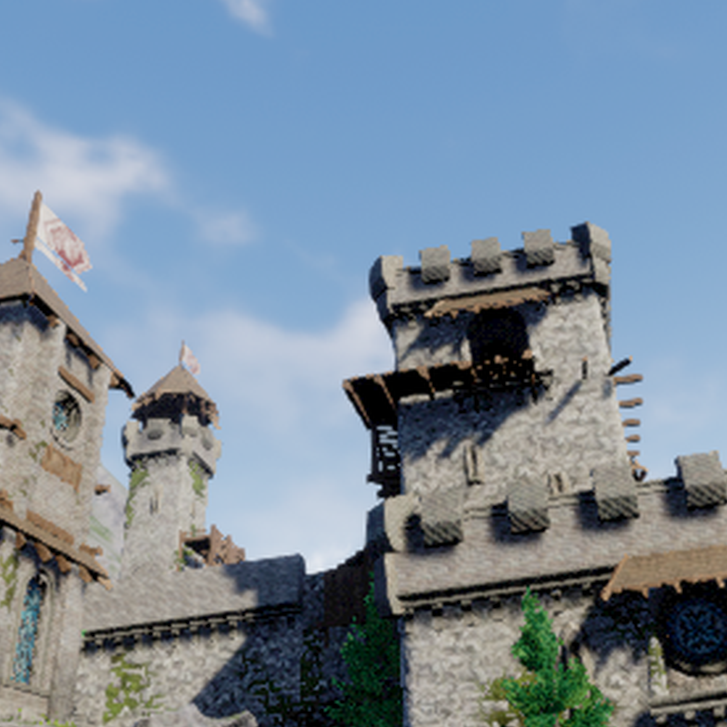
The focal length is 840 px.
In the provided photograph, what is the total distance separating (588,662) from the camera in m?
25.3

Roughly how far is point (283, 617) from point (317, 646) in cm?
246

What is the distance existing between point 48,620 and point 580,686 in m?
20.0

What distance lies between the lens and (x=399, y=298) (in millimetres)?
41236

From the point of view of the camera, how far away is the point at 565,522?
27601 millimetres

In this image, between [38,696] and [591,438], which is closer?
[38,696]

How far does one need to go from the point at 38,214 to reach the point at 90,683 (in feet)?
75.2

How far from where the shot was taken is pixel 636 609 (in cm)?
2578

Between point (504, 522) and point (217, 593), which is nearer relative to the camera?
point (504, 522)

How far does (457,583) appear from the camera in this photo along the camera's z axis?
2757 cm

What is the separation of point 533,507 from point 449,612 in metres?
4.52

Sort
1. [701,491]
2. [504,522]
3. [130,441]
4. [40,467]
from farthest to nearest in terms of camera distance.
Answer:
[130,441]
[40,467]
[504,522]
[701,491]

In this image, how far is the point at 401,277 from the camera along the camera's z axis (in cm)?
4188

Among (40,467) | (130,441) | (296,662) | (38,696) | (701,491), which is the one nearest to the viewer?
(701,491)

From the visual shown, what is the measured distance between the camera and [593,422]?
1399 inches

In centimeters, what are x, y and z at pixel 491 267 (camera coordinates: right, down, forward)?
(641, -440, 4036)

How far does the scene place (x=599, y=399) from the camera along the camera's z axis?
1420 inches

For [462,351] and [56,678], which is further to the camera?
[462,351]

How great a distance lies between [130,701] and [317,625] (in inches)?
398

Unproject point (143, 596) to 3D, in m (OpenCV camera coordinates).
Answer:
(-10.90, 12.34, 45.34)

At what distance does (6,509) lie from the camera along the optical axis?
31259 mm

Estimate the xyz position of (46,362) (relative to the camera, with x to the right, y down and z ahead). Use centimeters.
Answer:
(-1166, 23, 3499)

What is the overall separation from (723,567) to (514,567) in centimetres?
677
